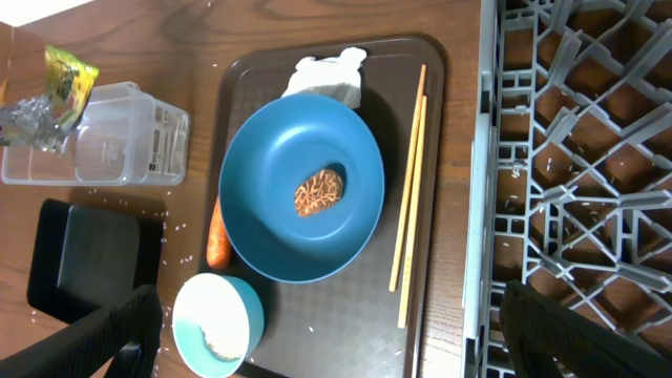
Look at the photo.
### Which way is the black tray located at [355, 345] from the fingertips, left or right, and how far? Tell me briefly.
Roughly 2.3 centimetres right for the black tray located at [355, 345].

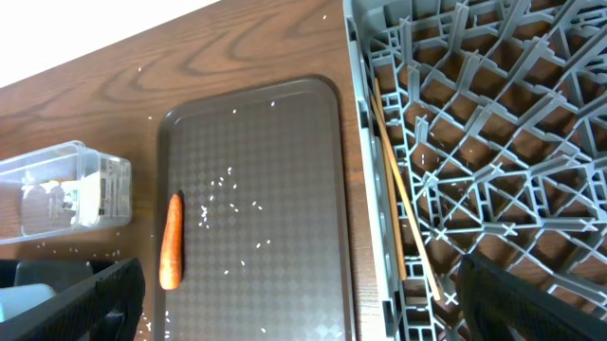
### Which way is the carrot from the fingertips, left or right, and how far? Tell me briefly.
Roughly 18.8 centimetres left for the carrot.

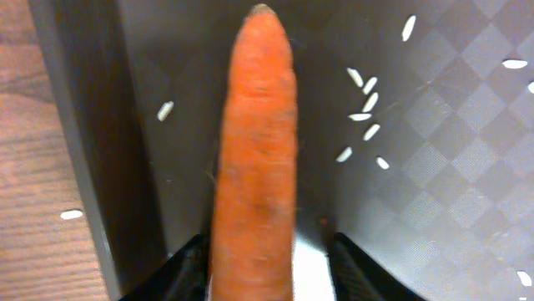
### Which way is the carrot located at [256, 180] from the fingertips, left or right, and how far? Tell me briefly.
Roughly 0.2 centimetres left for the carrot.

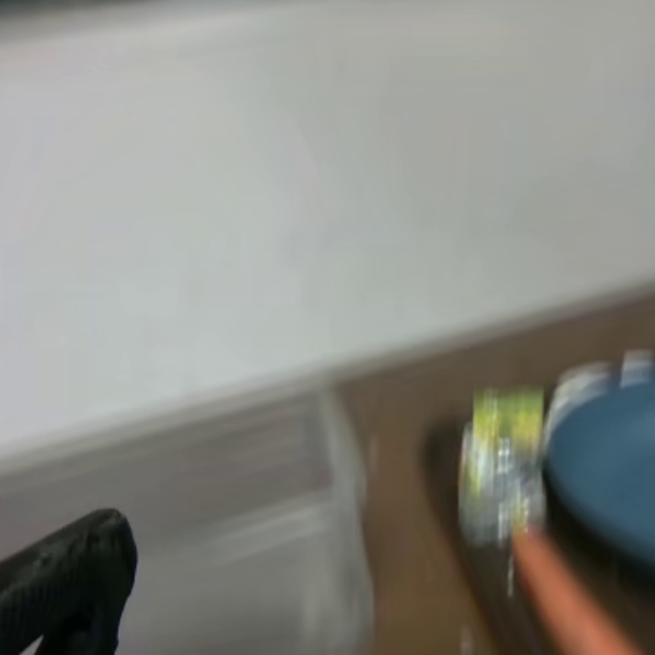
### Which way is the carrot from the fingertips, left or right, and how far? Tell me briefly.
Roughly 7.0 centimetres right for the carrot.

